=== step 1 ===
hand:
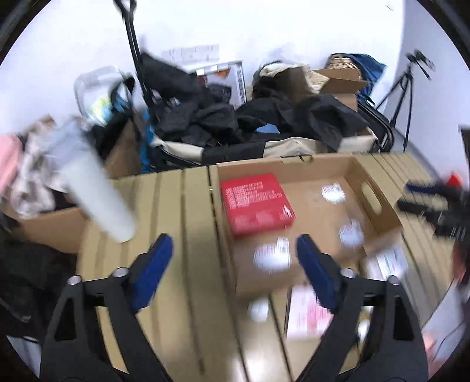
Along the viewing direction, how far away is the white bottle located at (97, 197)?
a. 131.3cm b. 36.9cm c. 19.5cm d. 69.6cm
c
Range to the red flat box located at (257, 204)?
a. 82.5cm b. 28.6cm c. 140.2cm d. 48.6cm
b
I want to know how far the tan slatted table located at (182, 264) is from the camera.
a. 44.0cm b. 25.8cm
b
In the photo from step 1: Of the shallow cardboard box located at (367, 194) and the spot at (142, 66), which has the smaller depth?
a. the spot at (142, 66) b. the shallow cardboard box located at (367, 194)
b
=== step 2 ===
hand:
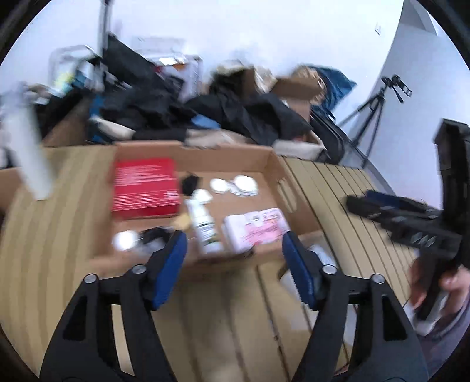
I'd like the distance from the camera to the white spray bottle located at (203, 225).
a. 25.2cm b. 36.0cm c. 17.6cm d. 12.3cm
a
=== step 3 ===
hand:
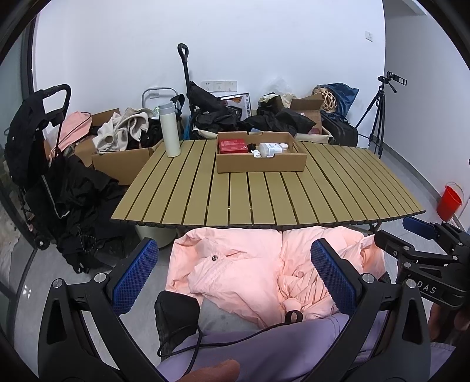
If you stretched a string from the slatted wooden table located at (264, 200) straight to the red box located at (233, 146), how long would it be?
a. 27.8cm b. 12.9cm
a
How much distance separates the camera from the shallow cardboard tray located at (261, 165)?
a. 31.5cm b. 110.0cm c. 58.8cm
c
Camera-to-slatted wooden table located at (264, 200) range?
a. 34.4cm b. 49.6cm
b
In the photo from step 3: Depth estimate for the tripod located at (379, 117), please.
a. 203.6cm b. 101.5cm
b
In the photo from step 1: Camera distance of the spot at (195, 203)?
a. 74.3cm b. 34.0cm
b
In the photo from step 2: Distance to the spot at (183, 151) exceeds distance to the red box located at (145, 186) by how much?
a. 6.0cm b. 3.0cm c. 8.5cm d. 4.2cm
a
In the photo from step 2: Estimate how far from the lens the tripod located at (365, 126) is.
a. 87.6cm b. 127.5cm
a
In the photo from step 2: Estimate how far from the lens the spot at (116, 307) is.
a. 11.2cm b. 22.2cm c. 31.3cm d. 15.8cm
d
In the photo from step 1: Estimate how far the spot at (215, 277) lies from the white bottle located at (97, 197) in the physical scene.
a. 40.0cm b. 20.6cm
b
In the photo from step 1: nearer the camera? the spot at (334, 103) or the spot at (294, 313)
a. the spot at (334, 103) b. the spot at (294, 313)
b
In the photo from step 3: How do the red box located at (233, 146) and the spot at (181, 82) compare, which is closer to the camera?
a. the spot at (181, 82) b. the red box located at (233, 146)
b
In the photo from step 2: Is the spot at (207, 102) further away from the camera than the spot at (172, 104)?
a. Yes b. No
a
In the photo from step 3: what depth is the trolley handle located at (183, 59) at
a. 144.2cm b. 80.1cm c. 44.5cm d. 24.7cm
b
